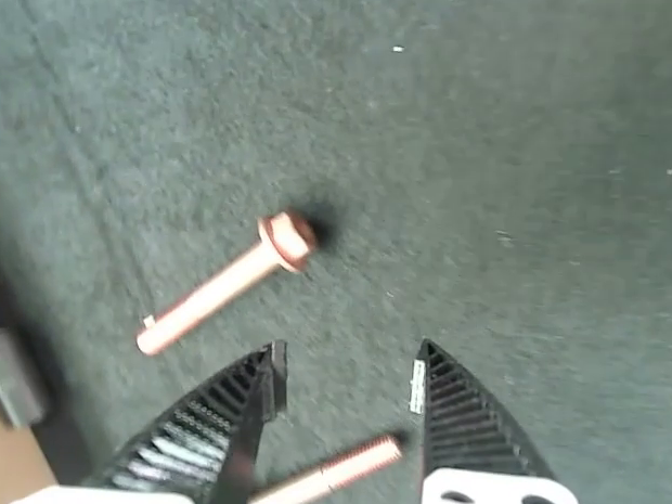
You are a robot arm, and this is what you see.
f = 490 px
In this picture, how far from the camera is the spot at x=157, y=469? 7.9 cm
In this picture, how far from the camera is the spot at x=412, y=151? 16.4 cm
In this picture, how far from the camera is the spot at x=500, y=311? 18.3 cm
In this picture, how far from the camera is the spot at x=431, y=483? 7.6 cm
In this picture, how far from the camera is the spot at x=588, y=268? 17.3 cm
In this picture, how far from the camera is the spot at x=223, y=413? 9.2 cm
